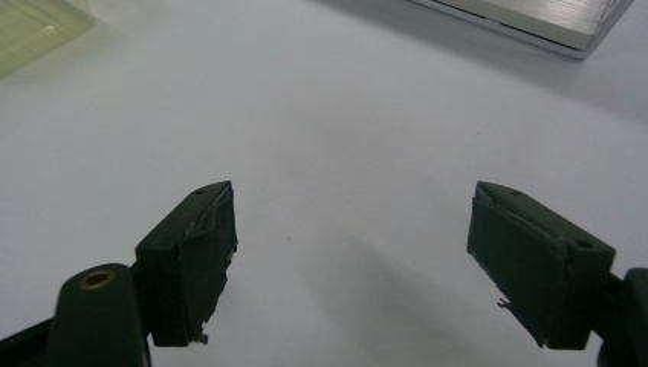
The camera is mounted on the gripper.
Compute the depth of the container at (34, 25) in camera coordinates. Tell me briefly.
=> 21.9 centimetres.
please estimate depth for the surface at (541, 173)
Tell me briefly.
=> Maybe 16.1 centimetres.
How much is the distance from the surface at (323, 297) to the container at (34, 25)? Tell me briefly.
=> That's roughly 25.9 centimetres.
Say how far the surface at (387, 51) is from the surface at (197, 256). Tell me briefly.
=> ~18.2 centimetres
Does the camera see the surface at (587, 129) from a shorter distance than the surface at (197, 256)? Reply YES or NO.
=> NO
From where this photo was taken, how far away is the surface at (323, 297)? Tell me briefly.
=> Its depth is about 13.0 centimetres.
